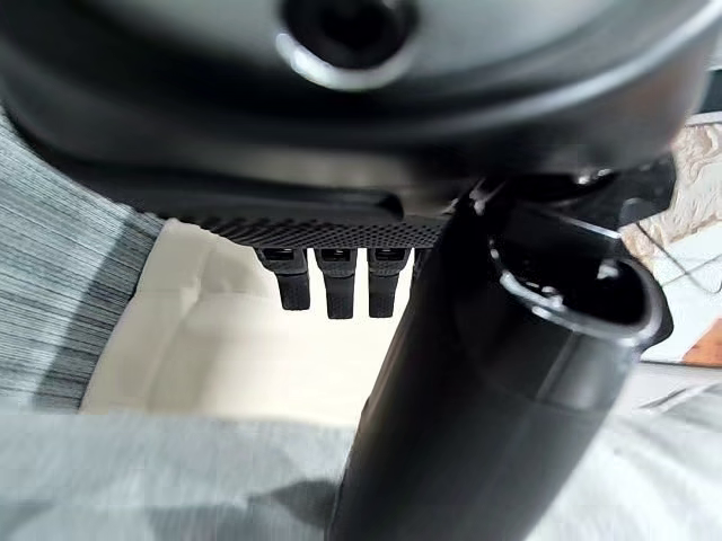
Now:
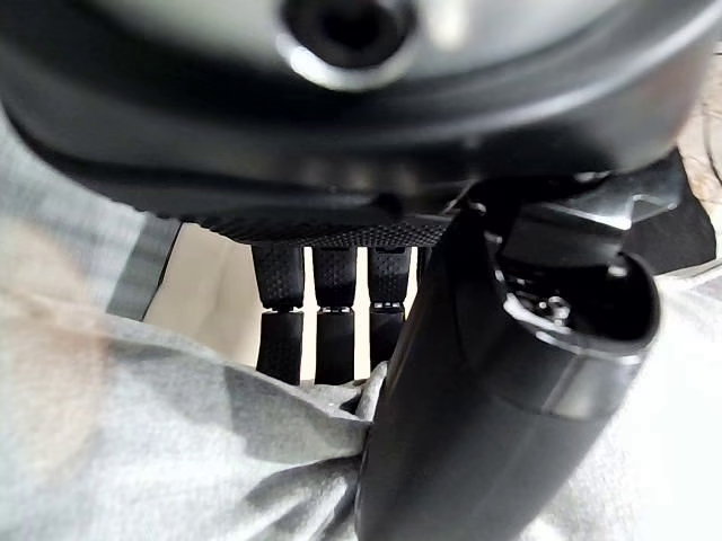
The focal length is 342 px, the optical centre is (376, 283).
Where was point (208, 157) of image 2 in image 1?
on the gripper
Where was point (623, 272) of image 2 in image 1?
on the gripper
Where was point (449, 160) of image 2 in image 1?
on the gripper
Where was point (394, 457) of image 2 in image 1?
on the gripper
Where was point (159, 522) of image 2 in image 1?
out of view
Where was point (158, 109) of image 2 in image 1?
on the gripper
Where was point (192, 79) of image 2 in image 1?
on the gripper
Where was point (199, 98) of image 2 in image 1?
on the gripper
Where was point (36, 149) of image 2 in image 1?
on the gripper
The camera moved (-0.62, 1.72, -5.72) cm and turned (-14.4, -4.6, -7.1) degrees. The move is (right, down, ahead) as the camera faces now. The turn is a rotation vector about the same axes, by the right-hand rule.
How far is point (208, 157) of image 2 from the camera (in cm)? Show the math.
Same point in image 1: it moves with the camera, so can't triangulate
Estimated depth ~ 5.3 cm
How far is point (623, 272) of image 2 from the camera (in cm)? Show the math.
Same point in image 1: it moves with the camera, so can't triangulate
Estimated depth ~ 6.6 cm
